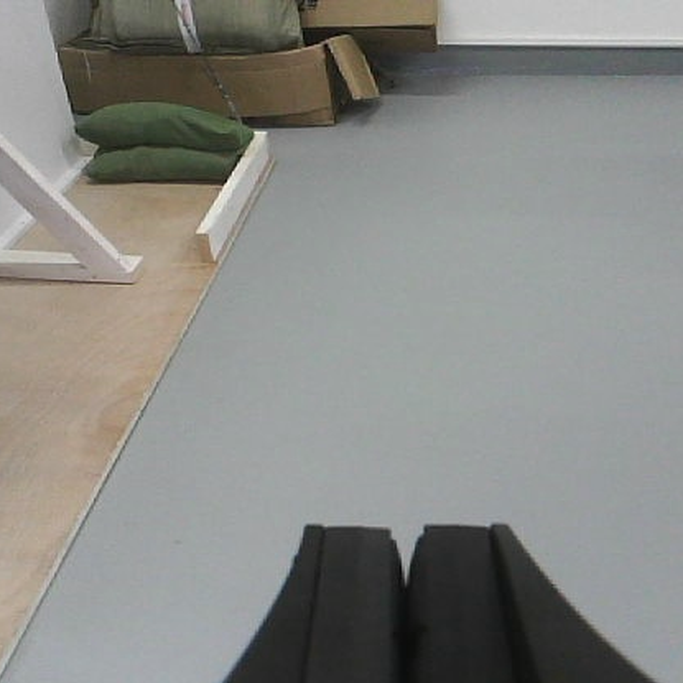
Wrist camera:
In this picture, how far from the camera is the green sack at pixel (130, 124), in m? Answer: Approx. 2.31 m.
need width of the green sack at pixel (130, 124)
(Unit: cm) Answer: Approx. 12 cm.
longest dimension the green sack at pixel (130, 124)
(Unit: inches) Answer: Approx. 19 in.
